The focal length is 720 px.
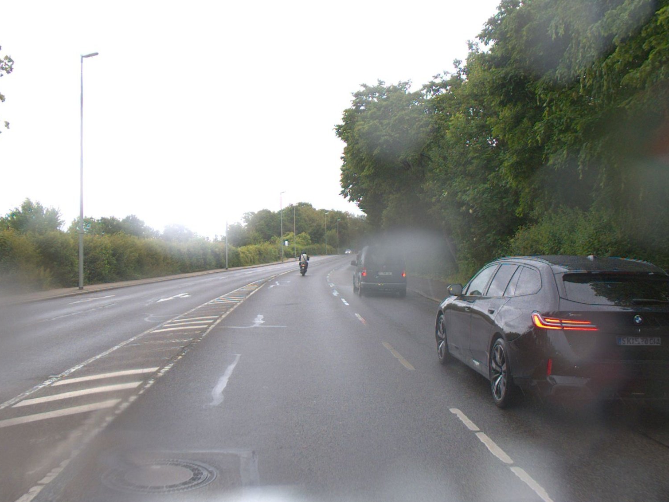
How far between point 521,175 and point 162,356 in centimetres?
1298

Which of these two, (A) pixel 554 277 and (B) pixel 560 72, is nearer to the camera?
(A) pixel 554 277

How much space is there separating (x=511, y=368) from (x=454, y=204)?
23818 millimetres

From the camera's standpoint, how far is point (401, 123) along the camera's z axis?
33.4 metres

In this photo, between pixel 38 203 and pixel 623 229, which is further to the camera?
pixel 38 203

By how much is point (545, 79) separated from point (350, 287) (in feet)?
35.3

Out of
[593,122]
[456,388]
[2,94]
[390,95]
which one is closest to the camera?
[456,388]

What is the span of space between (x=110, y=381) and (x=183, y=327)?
627cm

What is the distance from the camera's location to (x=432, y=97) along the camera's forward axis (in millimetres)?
36753

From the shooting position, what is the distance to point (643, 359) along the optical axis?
5614 mm

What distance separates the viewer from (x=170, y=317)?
17.1 m

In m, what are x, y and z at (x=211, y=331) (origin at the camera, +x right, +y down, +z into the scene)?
(-2.41, 1.50, 13.91)

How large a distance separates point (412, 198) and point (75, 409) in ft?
98.8

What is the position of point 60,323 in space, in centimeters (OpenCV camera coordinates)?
(-632, 159, 1635)

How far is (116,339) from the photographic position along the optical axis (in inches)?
498

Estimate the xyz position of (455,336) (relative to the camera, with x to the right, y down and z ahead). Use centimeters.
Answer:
(165, 111, 984)

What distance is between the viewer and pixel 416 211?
40758 millimetres

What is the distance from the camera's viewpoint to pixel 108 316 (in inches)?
697

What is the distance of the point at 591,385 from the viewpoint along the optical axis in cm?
605

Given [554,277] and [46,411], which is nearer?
[554,277]

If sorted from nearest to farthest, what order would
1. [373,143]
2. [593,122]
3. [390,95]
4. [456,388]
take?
[456,388] < [593,122] < [373,143] < [390,95]

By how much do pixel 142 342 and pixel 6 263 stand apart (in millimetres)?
17753

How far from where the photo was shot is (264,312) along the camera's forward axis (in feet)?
62.7
